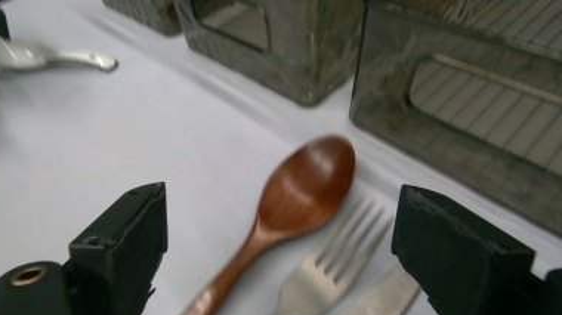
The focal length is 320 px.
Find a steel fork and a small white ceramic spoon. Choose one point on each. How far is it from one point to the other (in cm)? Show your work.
Steel fork: at (326, 275), depth ~ 14.9 cm
Small white ceramic spoon: at (18, 55), depth ~ 31.2 cm
Offset in the image plane ~ 30.9 cm
Depth offset = 31.2 - 14.9 = 16.3 cm
Straight-line distance = sqrt(offset in the image plane**2 + depth offset**2) = sqrt(30.9**2 + 16.3**2) = 34.9 cm
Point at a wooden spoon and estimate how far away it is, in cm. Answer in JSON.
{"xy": [308, 185], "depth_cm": 16.5}
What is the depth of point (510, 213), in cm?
15.6
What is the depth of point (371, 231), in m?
0.162
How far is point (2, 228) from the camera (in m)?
0.200
